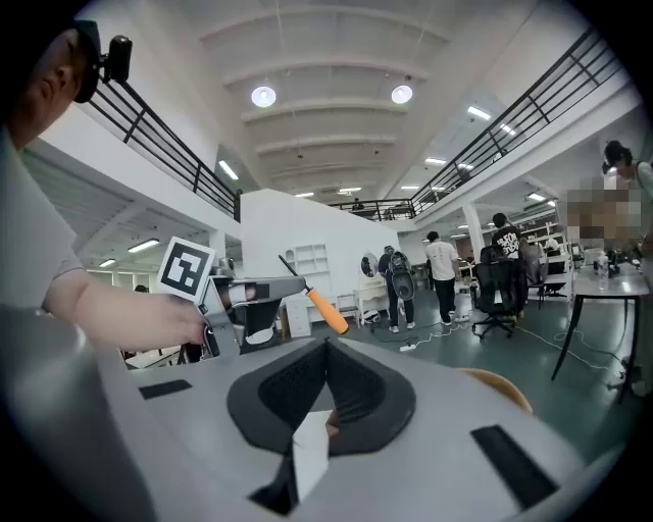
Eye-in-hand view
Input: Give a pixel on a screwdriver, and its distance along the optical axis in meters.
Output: (329, 311), 0.23 m
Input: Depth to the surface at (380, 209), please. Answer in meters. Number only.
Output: 5.85
